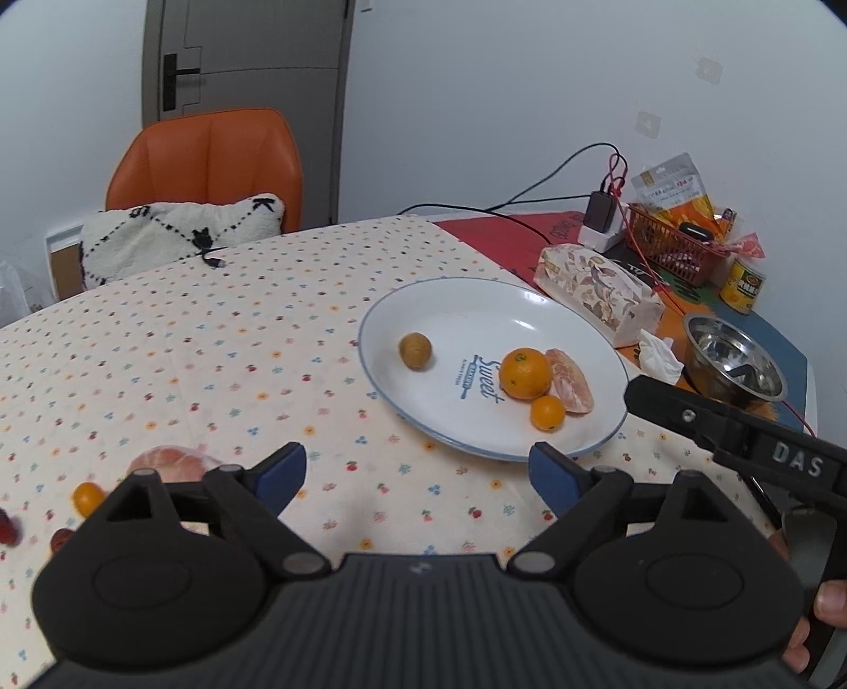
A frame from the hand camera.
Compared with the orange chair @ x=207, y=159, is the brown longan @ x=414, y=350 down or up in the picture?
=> Down.
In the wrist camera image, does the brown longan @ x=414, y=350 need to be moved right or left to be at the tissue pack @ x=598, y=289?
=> Right.
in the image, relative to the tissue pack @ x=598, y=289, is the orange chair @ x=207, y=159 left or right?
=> Left.
